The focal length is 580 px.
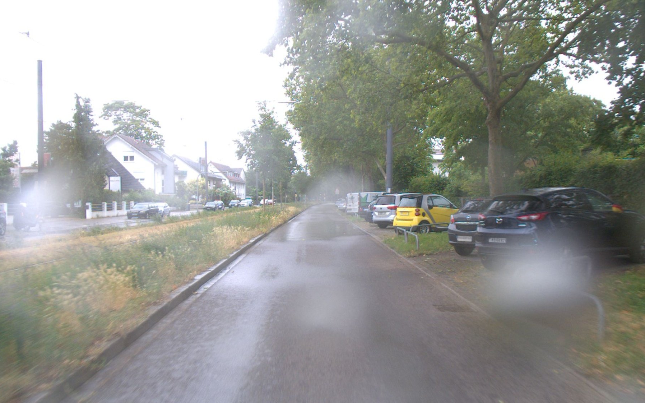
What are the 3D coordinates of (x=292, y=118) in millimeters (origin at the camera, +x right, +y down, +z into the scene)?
(-2472, -6620, 48275)

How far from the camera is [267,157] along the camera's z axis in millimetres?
33204

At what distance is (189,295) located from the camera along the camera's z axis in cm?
884

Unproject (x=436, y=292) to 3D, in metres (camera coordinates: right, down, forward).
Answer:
(1.81, 1.39, 9.27)

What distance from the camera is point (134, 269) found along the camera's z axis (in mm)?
8410

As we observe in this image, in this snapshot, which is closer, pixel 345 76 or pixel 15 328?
pixel 15 328

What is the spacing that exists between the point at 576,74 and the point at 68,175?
1738 inches

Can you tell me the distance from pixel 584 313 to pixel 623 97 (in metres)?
8.44

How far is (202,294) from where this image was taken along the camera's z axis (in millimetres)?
9037

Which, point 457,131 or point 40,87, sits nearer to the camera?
point 457,131

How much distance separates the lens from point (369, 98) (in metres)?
22.0

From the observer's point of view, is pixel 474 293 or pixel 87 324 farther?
pixel 474 293

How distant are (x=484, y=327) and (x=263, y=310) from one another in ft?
9.79

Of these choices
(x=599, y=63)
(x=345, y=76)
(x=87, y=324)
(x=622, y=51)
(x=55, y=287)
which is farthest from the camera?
(x=345, y=76)

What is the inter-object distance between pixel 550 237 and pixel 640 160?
28.5 feet

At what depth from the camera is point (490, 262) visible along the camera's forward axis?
11348 mm

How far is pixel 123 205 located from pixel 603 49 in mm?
54406

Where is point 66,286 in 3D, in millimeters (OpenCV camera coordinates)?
(-3200, 1012, 7268)

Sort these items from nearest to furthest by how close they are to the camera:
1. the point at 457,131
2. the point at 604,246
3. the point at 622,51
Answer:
the point at 604,246 → the point at 622,51 → the point at 457,131

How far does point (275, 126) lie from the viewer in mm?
33556

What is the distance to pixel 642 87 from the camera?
14841 mm

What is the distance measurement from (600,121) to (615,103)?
21.4 inches

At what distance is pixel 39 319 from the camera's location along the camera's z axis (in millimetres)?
4563
